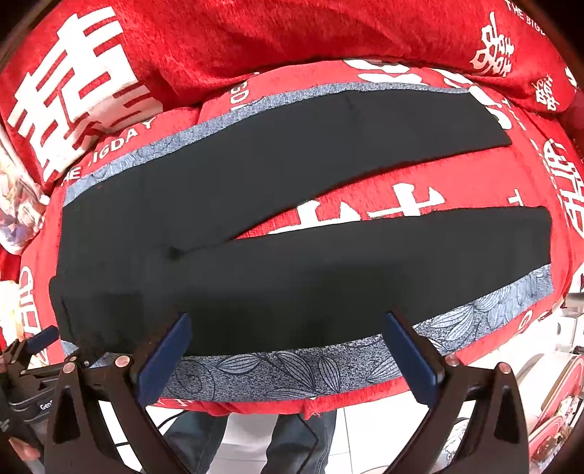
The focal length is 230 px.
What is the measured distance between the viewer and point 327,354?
0.192 metres

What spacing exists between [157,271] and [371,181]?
9.85 inches

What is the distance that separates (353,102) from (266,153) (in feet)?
0.475

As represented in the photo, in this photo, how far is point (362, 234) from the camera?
203 millimetres

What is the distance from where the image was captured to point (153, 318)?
21.2cm

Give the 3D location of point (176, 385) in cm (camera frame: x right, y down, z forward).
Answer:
(-13.3, 16.5, 21.0)

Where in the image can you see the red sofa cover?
[256,40]

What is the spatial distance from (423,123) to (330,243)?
22.2 centimetres

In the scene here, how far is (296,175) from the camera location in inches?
9.22

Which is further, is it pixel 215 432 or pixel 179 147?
pixel 215 432

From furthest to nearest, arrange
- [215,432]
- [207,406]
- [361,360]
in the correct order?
[215,432] > [207,406] > [361,360]

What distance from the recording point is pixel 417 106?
0.239m

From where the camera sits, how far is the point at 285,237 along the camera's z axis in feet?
0.685

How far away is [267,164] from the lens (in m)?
0.243

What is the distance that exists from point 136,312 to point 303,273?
200 mm

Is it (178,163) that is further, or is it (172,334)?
(178,163)

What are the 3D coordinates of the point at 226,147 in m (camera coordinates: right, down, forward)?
(-0.079, -0.131, 0.264)

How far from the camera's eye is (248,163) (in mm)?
249
